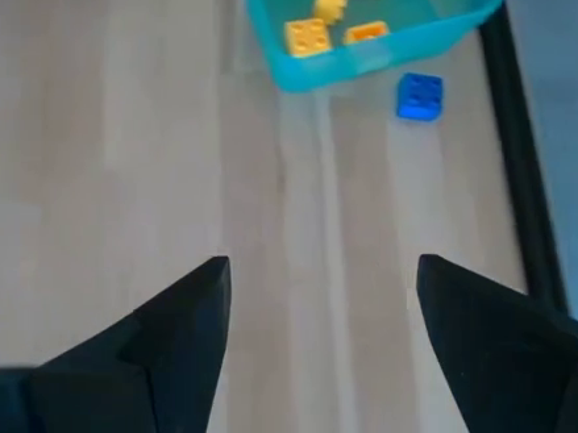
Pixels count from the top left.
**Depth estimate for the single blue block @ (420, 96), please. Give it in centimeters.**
35.1 cm

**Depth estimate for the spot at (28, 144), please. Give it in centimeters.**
33.2 cm

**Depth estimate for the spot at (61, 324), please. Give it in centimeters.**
30.8 cm

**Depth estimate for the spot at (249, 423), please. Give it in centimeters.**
30.8 cm

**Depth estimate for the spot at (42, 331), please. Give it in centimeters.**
30.6 cm

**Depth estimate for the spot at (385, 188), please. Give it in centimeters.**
35.6 cm

